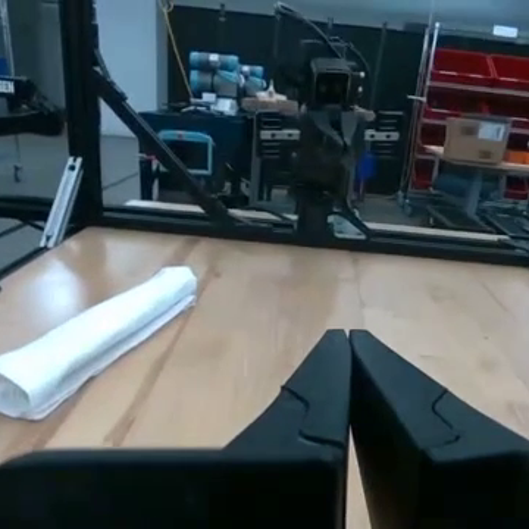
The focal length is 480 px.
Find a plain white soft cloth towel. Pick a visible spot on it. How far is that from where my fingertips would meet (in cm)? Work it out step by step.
Where the fingertips would meet: at (352, 347), depth ≈ 10.9 cm
Plain white soft cloth towel: at (30, 379), depth ≈ 32.6 cm
Forward = object depth - fingertip depth = 32.6 - 10.9 = 21.7 cm
Right of the fingertips ≈ -20.1 cm
Down from the fingertips ≈ 6.0 cm
Total distance = √(forward² + right² + down²) = √(21.7² + (-20.1)² + 6.0²) = 30.2 cm
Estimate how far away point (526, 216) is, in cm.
360.5
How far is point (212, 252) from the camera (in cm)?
67.5
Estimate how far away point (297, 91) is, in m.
0.588
